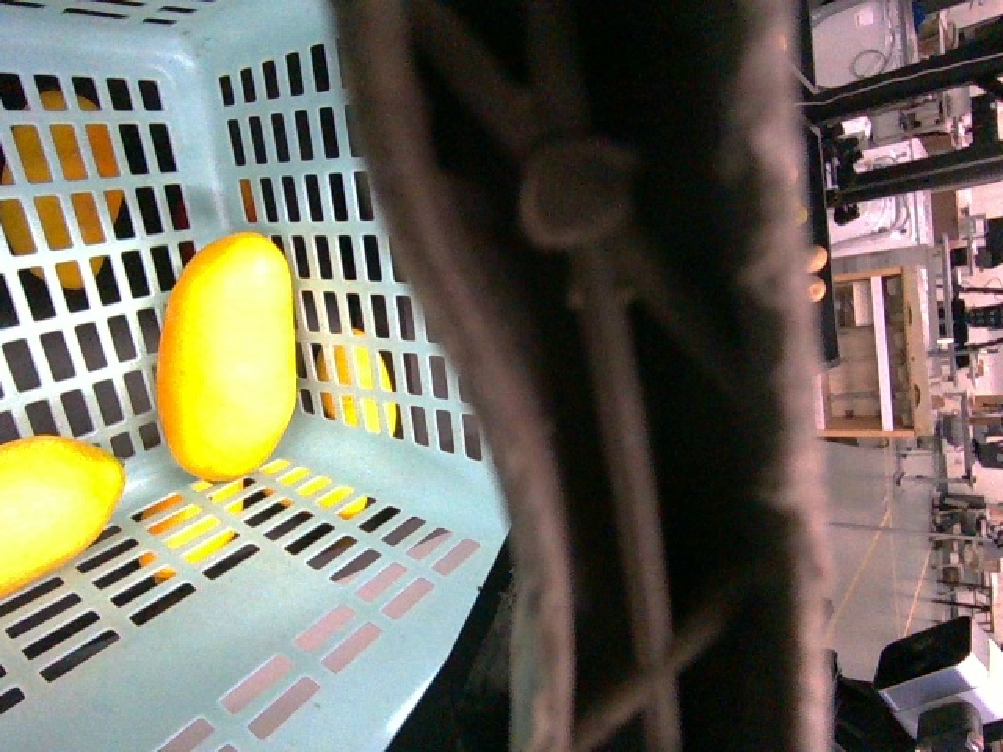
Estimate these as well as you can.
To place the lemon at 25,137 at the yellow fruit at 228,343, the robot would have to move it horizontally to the right in the image.
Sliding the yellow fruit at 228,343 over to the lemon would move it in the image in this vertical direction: up.
